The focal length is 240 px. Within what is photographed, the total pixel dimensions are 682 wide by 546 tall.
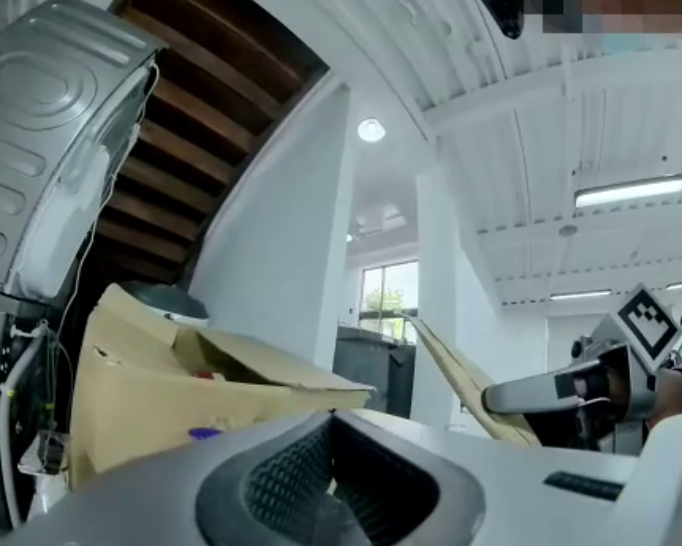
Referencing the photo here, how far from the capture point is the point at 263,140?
146.3cm

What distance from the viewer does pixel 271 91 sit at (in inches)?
52.01

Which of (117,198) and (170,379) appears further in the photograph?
(117,198)

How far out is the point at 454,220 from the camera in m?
1.59

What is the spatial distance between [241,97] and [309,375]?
1.57 metres

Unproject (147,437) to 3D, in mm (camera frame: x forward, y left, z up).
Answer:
(205, 244, -205)

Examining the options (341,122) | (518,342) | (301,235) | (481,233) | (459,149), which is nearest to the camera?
(301,235)

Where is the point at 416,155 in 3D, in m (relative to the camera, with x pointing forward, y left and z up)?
(1.708, -0.575, 0.889)

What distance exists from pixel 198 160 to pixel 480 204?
2757 millimetres

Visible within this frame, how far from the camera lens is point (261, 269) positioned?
45.11 inches

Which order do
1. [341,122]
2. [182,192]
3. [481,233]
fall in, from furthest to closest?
1. [481,233]
2. [182,192]
3. [341,122]

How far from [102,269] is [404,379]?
250.4 cm

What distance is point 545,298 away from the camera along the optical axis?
4756 mm

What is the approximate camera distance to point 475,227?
9.572ft

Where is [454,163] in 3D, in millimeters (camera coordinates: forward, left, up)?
(2051, -1055, 1022)

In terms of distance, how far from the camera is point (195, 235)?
1690 millimetres

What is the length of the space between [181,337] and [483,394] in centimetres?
82.9

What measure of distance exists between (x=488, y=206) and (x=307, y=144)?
2203mm

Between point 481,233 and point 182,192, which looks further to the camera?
point 481,233

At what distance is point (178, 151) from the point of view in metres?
1.27

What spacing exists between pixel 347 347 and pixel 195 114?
157.6 cm

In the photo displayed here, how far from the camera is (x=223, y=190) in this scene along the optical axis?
1.56m
